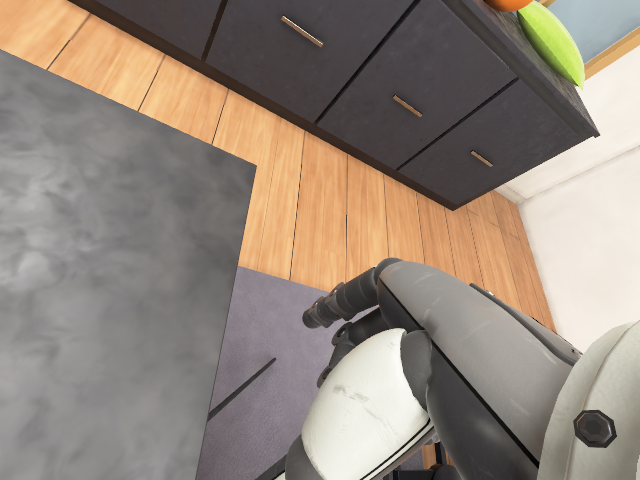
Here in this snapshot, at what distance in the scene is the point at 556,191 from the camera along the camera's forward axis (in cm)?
275.5

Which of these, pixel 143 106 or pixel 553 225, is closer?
pixel 143 106

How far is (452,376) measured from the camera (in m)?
0.061

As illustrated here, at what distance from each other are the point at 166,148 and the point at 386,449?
1.312 feet

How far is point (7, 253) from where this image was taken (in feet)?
0.869

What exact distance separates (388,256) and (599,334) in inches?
68.03

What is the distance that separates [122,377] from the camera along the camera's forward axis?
0.901ft

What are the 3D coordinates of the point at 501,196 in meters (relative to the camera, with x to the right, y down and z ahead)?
(1.611, -0.386, 2.888)

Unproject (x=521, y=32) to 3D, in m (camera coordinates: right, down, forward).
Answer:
(0.935, -0.963, 1.509)

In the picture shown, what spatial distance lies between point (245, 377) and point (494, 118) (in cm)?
157.7

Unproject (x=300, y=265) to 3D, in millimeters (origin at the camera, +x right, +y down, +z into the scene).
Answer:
(-81, 106, 1352)

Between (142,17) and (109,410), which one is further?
(142,17)

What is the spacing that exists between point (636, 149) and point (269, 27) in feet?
9.006

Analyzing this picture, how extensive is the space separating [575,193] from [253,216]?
105.81 inches

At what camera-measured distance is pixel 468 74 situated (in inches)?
54.40

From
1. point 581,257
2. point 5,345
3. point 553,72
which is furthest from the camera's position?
point 581,257

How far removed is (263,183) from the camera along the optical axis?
4.643ft

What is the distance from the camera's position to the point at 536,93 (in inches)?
57.76

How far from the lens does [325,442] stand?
7.4 cm

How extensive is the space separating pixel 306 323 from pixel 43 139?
32.5 centimetres

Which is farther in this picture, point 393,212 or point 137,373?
point 393,212

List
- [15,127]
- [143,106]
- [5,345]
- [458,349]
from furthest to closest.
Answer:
[143,106], [15,127], [5,345], [458,349]

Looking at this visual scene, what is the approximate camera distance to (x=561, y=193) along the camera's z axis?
106.94 inches
